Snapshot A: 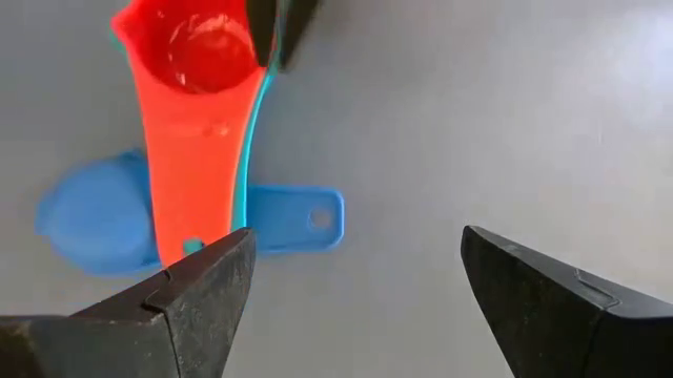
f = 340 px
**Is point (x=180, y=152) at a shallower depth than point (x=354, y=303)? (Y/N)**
Y

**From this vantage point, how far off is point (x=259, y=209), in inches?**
6.4 inches

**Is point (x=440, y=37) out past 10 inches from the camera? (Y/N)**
N

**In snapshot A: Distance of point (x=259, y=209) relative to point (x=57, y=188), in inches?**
3.3 inches

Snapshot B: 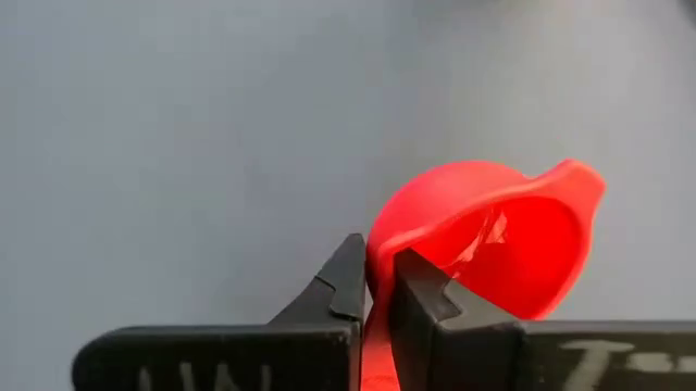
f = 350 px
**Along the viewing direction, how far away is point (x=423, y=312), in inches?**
2.5 inches

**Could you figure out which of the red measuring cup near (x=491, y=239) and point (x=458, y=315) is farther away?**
the red measuring cup near (x=491, y=239)

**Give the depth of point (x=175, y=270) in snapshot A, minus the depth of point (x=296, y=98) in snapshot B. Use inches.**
-4.6 inches

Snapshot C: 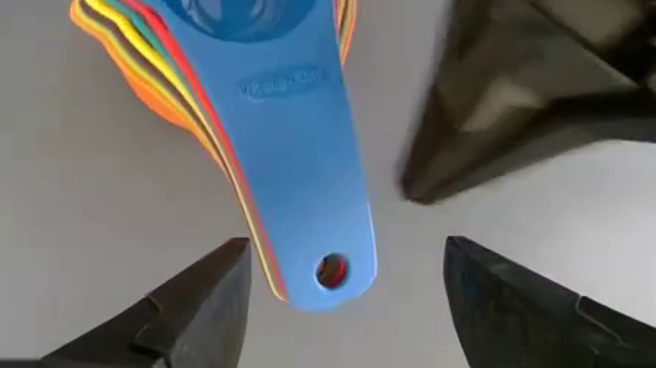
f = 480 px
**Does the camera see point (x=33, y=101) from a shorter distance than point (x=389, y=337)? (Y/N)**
Y

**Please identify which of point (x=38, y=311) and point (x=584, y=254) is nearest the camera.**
point (x=38, y=311)

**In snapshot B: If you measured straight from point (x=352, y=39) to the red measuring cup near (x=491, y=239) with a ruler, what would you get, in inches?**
5.4 inches

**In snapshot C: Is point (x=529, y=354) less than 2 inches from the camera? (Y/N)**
N

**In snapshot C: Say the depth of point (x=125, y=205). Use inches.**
7.1 inches

